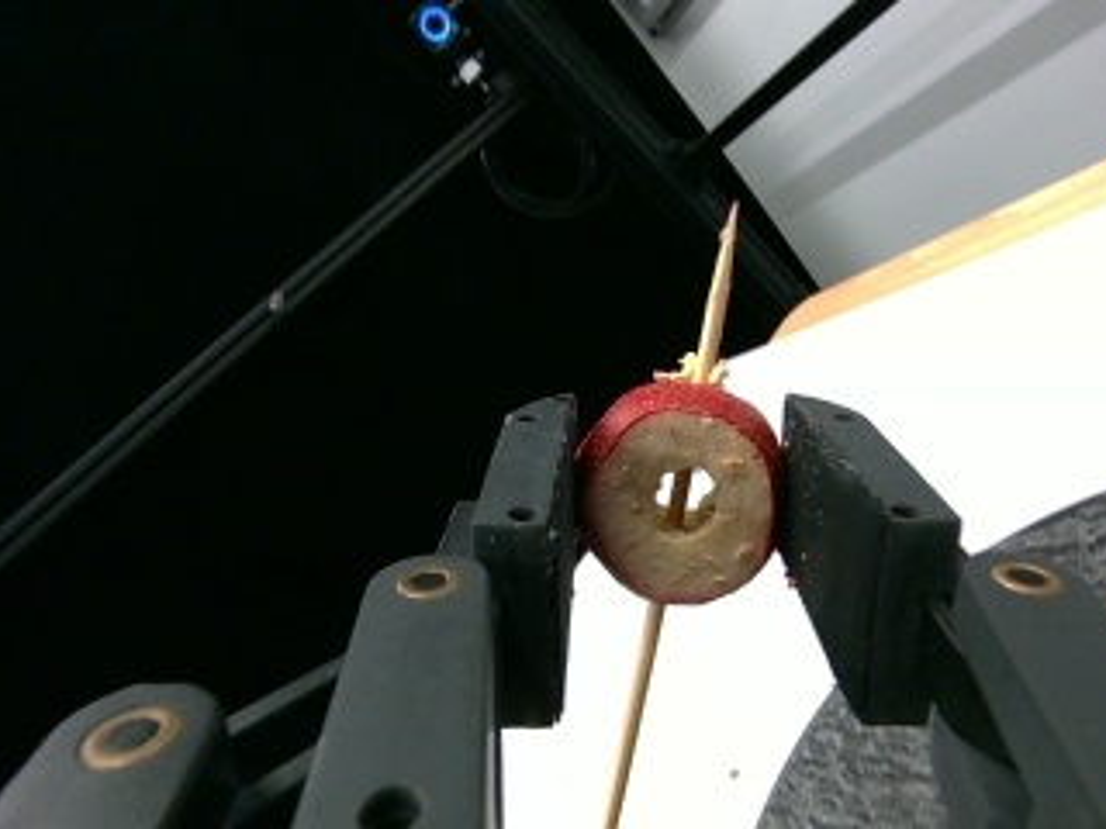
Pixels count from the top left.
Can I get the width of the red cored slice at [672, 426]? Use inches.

1.0 inches

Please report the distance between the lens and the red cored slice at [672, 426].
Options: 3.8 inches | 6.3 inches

3.8 inches

